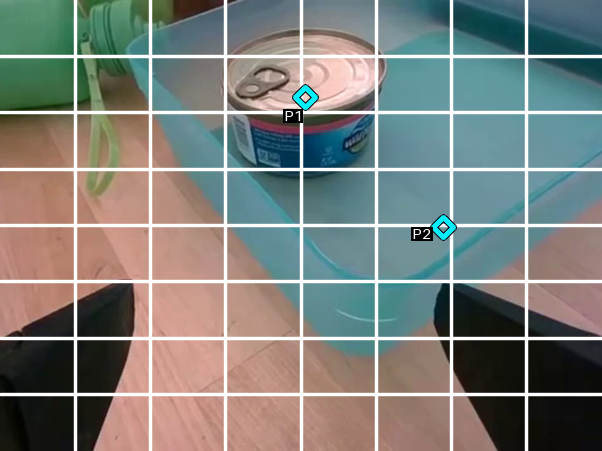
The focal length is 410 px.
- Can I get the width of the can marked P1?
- 3 in
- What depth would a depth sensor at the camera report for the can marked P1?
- 8 in
